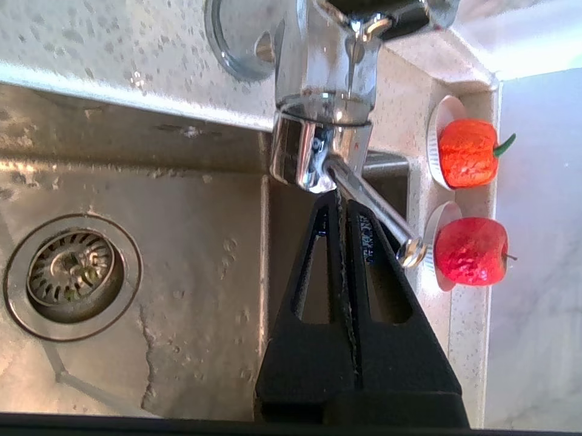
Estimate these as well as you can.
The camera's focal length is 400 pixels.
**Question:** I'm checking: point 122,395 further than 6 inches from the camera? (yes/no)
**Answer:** Yes.

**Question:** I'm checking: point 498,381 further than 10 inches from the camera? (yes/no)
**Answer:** Yes.

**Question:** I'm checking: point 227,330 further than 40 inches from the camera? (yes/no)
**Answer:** No.

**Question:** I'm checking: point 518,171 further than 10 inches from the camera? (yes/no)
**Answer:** Yes.

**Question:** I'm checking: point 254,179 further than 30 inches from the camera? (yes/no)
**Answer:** No.

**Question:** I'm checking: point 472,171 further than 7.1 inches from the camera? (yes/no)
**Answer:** Yes.

